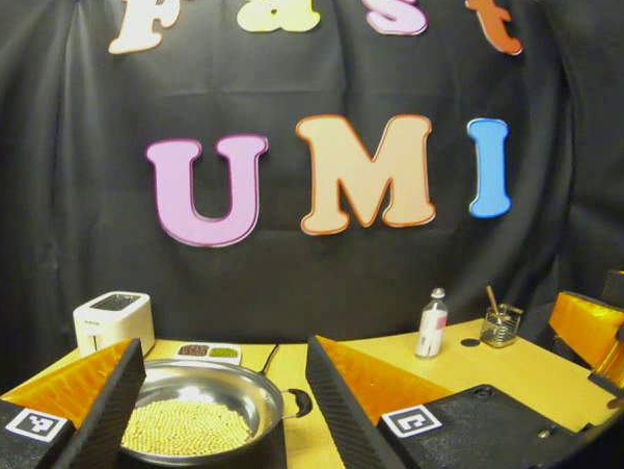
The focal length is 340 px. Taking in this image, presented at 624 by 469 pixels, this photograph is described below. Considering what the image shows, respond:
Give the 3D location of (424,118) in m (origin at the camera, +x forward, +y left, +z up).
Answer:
(0.782, -0.308, 0.321)

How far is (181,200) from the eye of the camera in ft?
2.561

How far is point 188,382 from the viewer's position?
0.474 meters

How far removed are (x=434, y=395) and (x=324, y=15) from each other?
994mm

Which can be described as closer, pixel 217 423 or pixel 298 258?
pixel 217 423

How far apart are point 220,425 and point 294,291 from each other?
0.456 metres

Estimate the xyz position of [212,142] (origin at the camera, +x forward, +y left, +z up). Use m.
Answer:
(0.773, 0.245, 0.260)

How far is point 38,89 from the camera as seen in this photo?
0.629 metres

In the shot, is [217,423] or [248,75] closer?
[217,423]

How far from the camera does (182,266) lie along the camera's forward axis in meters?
0.800

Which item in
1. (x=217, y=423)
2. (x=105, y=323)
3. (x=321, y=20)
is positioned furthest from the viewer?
(x=321, y=20)

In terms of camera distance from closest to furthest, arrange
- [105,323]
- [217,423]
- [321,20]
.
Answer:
[217,423] → [105,323] → [321,20]

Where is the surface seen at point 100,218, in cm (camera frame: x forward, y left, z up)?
(76.0, 56.4, 3.5)

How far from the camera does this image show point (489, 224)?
83.7cm

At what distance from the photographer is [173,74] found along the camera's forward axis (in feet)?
2.427

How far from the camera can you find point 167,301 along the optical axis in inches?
31.68

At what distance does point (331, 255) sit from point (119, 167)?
0.612 m

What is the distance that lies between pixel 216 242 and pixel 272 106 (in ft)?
1.367

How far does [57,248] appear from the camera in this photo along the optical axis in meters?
0.705

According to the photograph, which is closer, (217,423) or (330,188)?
(217,423)

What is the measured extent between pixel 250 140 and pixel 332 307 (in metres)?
0.515

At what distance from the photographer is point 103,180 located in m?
0.750

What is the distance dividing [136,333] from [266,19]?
997 millimetres
